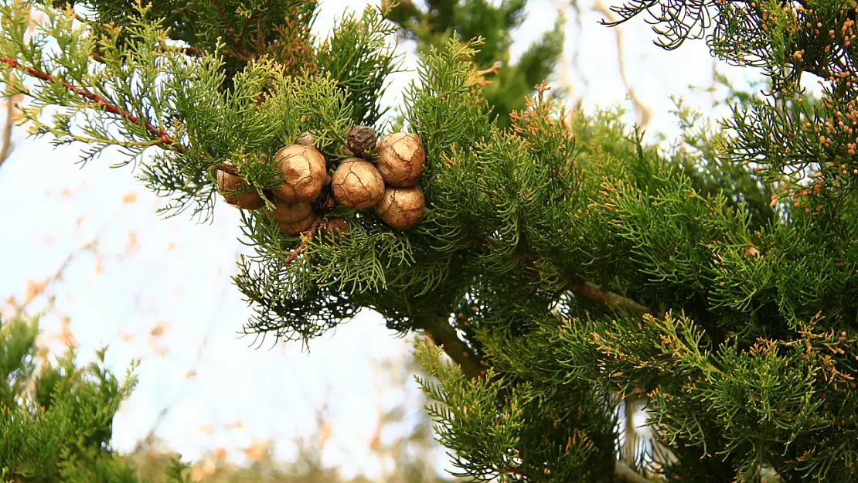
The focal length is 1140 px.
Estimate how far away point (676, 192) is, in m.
0.636
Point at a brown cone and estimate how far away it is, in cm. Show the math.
Pixel: (301, 173)
Endpoints: (298, 202), (302, 146)
Apparent size = √((302 - 298)² + (202 - 146)²) = 56 px
Physical size ≈ 2.8 cm
Distance = focal length × physical size / apparent size = 1140 × 2.8 / 56 = 57.0 cm
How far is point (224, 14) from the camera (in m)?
0.643
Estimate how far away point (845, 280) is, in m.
0.608
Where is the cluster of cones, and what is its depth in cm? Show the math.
Pixel: (344, 186)
Endpoints: (223, 193), (421, 172)
Apparent size = √((421 - 223)² + (193 - 172)²) = 199 px
Physical size ≈ 10.3 cm
Distance = focal length × physical size / apparent size = 1140 × 10.3 / 199 = 59.0 cm
